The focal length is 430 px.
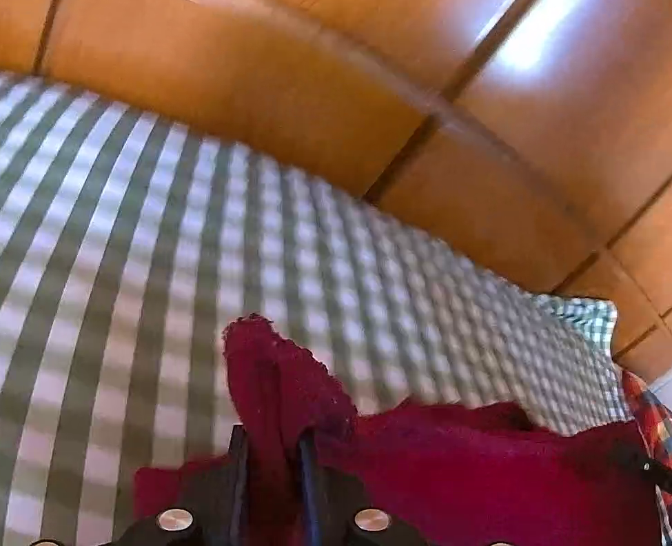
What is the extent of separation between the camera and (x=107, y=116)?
294 mm

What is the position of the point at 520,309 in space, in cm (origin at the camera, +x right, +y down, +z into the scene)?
(24.4, 4.1, 52.5)

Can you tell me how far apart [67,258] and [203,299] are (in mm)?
82

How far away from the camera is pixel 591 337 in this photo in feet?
2.314

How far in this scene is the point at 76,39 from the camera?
0.312 metres

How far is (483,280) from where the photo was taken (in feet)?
1.645

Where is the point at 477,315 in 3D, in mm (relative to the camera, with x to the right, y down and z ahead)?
(149, 40, 427)

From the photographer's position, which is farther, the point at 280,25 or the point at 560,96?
the point at 560,96

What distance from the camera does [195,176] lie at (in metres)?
0.305

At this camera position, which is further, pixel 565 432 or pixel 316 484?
pixel 565 432

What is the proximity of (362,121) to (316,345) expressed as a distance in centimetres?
27.4

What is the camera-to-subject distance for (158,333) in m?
0.201

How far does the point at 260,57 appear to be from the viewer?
1.218 ft

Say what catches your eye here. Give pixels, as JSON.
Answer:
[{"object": "red garment", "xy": [484, 482]}]

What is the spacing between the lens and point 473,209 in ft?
1.741

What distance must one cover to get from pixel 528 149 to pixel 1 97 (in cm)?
55.3

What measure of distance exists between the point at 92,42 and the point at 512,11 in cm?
42.0

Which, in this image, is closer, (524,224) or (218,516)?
(218,516)
